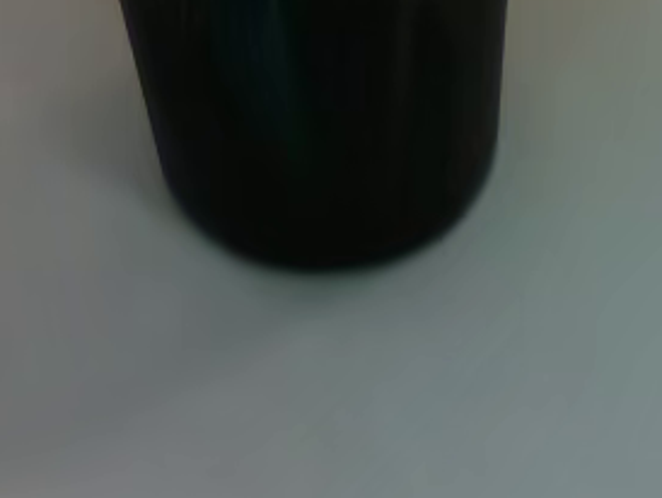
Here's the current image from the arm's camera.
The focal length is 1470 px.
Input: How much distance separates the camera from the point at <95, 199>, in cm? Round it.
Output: About 34 cm
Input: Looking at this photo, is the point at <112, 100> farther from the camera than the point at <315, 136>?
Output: Yes
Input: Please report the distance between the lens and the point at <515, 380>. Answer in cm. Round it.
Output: About 31 cm
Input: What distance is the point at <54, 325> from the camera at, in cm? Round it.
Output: About 32 cm
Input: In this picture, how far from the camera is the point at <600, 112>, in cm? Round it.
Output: About 35 cm
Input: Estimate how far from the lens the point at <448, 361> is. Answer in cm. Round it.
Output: About 31 cm
